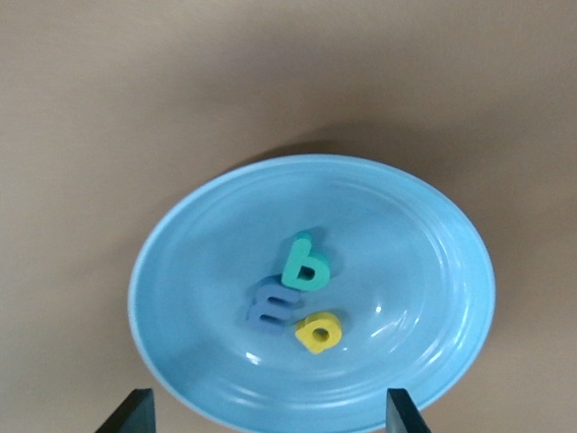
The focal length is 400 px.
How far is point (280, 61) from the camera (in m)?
0.17
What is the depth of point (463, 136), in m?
0.19
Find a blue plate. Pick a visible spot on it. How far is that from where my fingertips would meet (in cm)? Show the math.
Where the fingertips would meet: at (272, 397), depth ≈ 16.4 cm
Blue plate: at (409, 292), depth ≈ 22.7 cm
Forward = object depth - fingertip depth = 22.7 - 16.4 = 6.3 cm
Right of the fingertips ≈ 7.5 cm
Down from the fingertips ≈ -3.7 cm
Distance = √(forward² + right² + down²) = √(6.3² + 7.5² + (-3.7)²) = 10.5 cm
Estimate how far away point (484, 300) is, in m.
0.21
